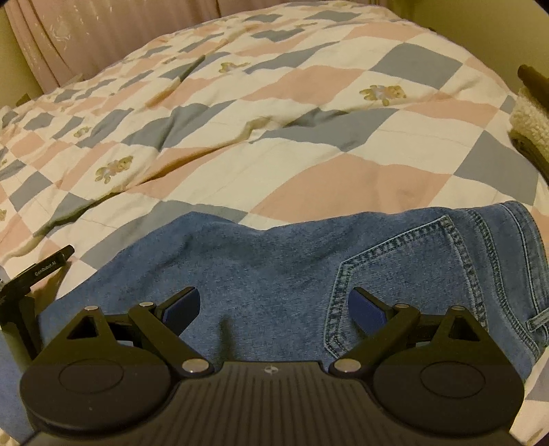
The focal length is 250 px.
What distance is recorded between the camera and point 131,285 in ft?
0.694

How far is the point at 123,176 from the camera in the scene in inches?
13.78

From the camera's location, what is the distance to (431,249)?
0.167m

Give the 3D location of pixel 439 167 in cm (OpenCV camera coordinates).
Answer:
(20.5, -7.8, 25.7)

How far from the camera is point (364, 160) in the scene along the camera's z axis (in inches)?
11.14

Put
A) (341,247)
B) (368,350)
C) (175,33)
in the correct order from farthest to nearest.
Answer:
(175,33), (341,247), (368,350)

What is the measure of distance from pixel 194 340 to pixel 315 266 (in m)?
0.112

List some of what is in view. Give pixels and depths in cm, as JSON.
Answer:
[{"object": "patchwork quilt", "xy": [308, 144], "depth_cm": 29.9}]

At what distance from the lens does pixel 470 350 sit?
1.99 inches

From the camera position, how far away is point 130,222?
294 mm

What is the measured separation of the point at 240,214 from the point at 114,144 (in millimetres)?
327

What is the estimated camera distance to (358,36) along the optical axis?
0.417 metres

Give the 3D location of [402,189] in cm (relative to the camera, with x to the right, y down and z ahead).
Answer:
(14.3, -4.5, 25.1)

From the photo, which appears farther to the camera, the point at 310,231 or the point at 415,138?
the point at 415,138

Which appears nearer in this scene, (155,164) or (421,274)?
(421,274)

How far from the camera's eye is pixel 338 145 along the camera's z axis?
0.303 metres

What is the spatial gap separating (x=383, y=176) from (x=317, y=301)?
17.0 centimetres

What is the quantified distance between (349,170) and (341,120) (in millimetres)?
118
